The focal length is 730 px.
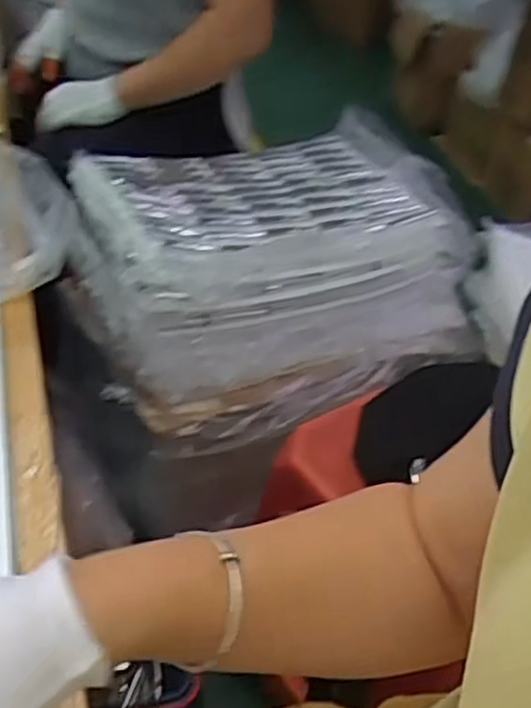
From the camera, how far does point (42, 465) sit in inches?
19.21

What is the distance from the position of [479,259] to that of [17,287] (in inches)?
26.64

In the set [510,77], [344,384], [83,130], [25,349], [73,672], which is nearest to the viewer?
[73,672]

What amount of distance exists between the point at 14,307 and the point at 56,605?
1.306ft

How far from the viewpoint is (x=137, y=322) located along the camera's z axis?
2.653 ft

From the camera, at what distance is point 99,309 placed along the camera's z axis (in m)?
0.89

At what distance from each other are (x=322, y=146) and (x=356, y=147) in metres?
0.06

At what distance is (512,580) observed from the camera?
0.863ft

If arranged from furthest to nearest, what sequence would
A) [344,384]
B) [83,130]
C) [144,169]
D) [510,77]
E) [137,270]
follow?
[510,77] → [83,130] → [144,169] → [344,384] → [137,270]

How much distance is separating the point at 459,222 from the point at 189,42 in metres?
0.48

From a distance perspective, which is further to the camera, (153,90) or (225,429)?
(153,90)

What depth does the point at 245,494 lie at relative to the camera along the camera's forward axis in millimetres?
1025

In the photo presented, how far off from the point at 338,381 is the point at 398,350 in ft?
0.41

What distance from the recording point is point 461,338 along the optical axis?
1.02 meters

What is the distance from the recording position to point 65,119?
45.91 inches

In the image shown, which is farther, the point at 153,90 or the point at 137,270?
the point at 153,90

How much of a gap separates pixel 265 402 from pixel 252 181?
13.51 inches

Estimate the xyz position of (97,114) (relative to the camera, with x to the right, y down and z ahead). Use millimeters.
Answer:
(-263, -373, 1145)

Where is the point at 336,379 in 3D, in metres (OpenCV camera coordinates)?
(0.090, 0.032, 0.921)

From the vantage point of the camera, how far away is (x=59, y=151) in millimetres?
1061

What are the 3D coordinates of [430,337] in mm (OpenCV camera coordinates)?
(227, -23, 1002)

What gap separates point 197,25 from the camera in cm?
106.3

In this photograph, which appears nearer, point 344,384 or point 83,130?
point 344,384
